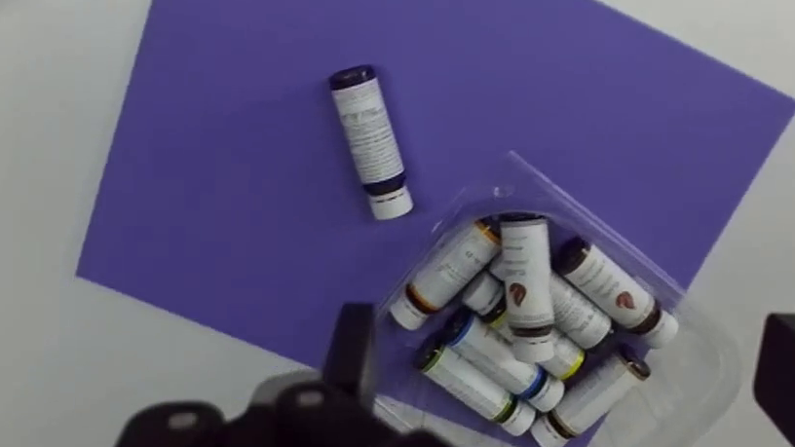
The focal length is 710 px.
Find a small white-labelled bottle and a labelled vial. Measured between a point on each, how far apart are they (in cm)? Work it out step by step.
Small white-labelled bottle: pixel (448, 369), depth ≈ 40.8 cm
Labelled vial: pixel (353, 82), depth ≈ 35.1 cm
Offset in the image plane ≈ 15.8 cm
Depth offset = 40.8 − 35.1 = 5.7 cm
Total distance = √(offset in the image plane² + depth offset²) = √(15.8² + 5.7²) = 16.8 cm
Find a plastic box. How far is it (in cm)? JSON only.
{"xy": [673, 406], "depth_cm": 44.4}
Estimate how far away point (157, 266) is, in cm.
41.3
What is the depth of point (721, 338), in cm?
42.7
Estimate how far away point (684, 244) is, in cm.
40.3
